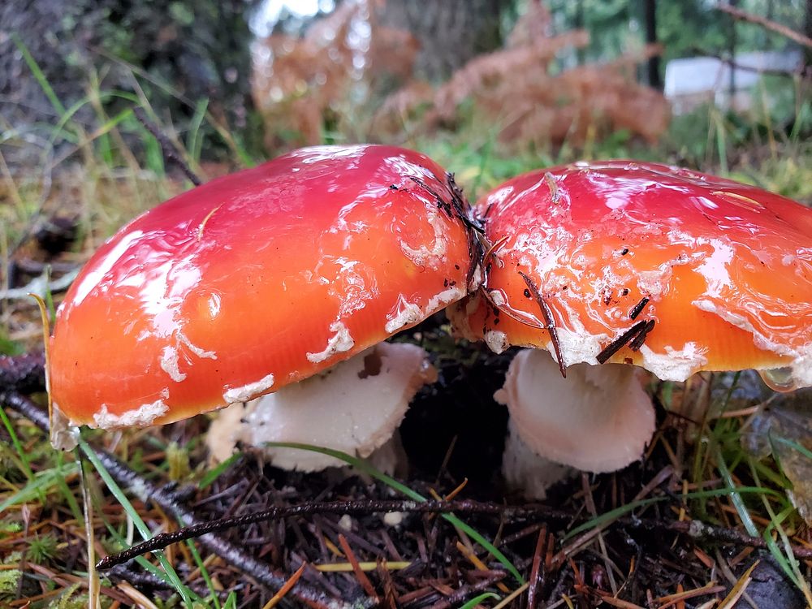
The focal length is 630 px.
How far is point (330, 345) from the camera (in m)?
0.157
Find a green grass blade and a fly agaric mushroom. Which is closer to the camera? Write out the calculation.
Green grass blade: pixel (735, 494), depth ≈ 20.6 cm
Fly agaric mushroom: pixel (257, 285), depth ≈ 15.8 cm
Comparison: 15.8 < 20.6
Answer: fly agaric mushroom
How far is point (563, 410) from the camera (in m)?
0.219
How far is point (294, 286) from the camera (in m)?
0.158
